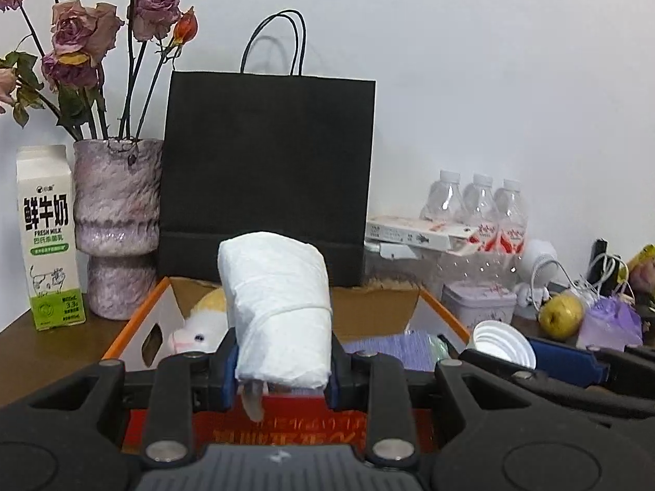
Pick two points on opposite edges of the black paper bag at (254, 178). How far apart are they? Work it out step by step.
Physical span ≈ 25.0 cm
Edges: (162, 174), (368, 183)
Span in pixels = √((368 − 162)² + (183 − 174)²) = 206 px
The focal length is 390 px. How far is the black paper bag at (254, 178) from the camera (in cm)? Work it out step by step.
Depth = focal length × physical span ÷ span in pixels = 390 × 25.0 ÷ 206 = 47.3 cm
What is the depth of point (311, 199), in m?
0.46
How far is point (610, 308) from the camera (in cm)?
38.1
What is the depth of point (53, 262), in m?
0.43
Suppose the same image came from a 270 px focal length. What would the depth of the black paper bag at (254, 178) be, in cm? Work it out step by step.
Depth = focal length × physical span ÷ span in pixels = 270 × 25.0 ÷ 206 = 32.8 cm
